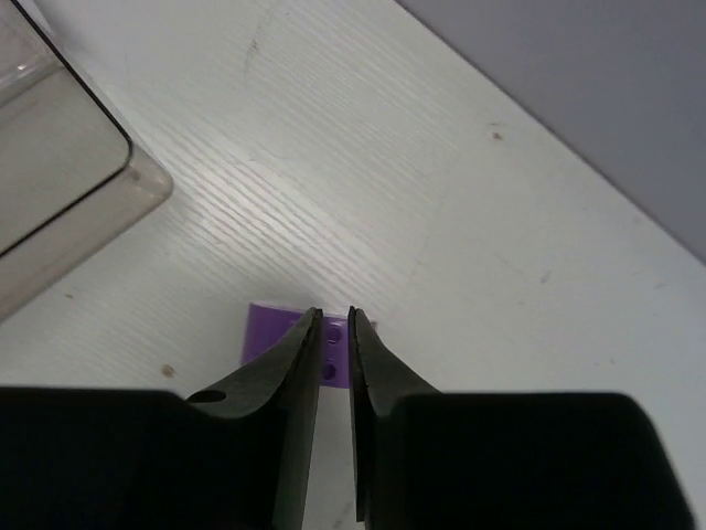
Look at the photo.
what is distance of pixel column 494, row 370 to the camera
231 mm.
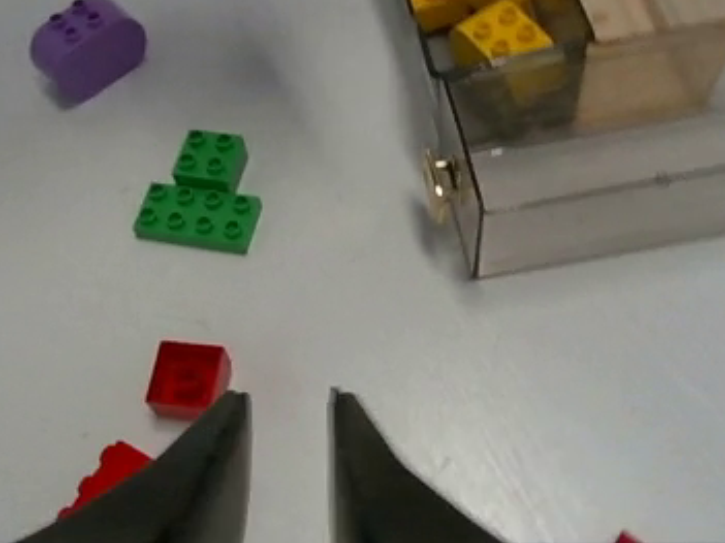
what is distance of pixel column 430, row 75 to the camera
404 mm.
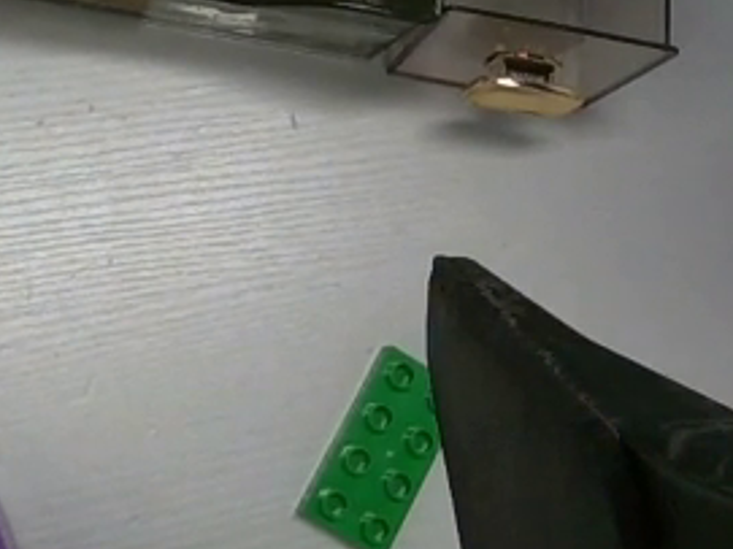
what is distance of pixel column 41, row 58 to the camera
360 mm.
